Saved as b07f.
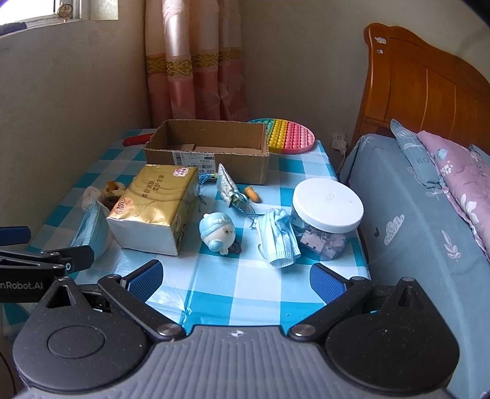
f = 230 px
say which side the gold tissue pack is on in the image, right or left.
Left

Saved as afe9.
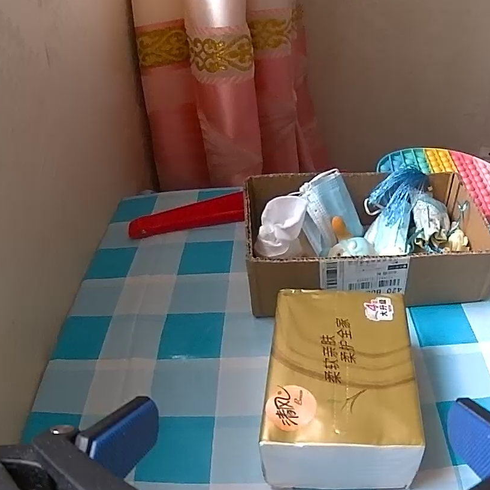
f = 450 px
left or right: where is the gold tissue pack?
Right

